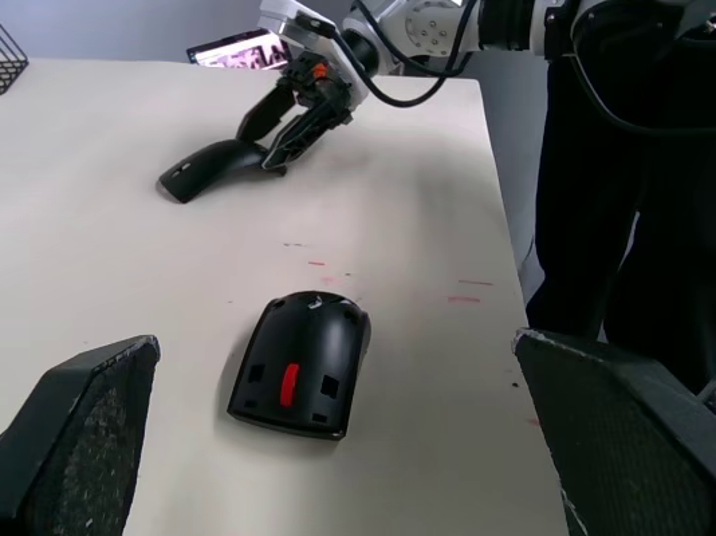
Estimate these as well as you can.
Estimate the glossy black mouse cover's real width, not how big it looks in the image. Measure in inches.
~2.2 inches
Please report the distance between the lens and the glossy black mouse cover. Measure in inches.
~9.4 inches
